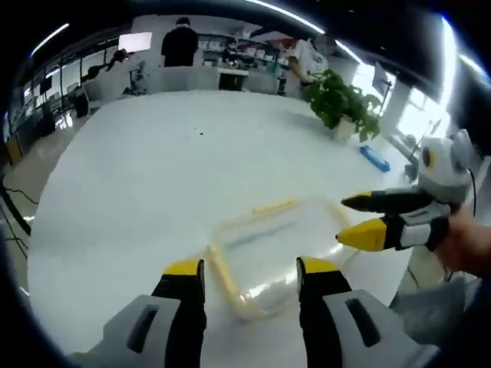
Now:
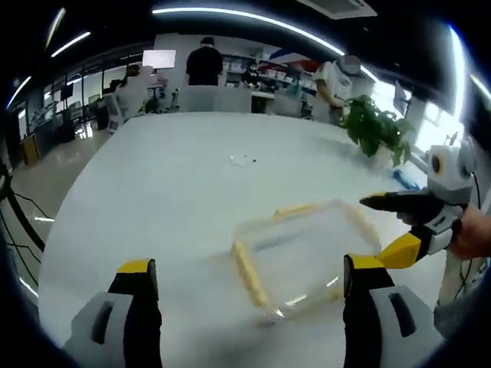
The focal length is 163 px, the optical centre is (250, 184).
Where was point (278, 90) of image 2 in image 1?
[256, 67]
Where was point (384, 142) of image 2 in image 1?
[347, 115]
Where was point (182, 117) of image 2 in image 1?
[150, 99]
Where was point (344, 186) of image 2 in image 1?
[291, 155]
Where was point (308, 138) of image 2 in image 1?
[268, 111]
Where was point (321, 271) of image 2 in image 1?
[239, 229]
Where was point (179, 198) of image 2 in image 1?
[131, 169]
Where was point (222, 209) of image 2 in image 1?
[161, 175]
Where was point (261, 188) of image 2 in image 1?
[200, 156]
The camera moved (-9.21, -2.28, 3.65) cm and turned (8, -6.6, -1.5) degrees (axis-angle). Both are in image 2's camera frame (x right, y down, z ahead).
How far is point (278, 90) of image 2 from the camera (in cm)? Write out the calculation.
Same point in image 1: (256, 67)
Lens distortion: too large to triangulate
Depth: about 409.1 cm
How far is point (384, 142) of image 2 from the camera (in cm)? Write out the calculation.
Same point in image 1: (347, 115)
Lens distortion: too large to triangulate
Depth: about 49.0 cm
